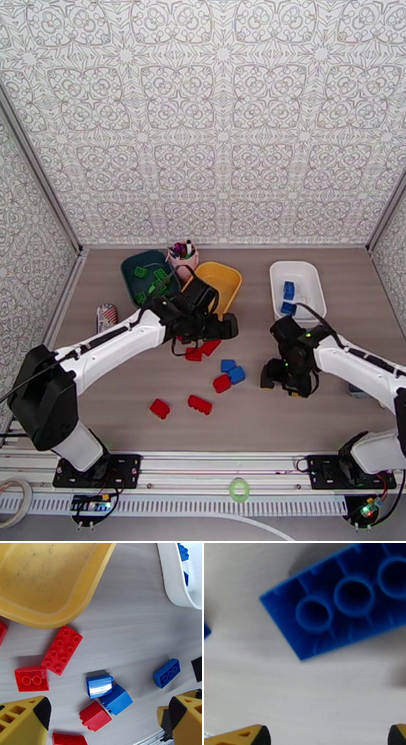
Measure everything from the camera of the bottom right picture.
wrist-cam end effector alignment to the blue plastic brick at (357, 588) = Right 0.6 cm, up 6.9 cm
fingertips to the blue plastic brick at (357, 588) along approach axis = 1.0 cm
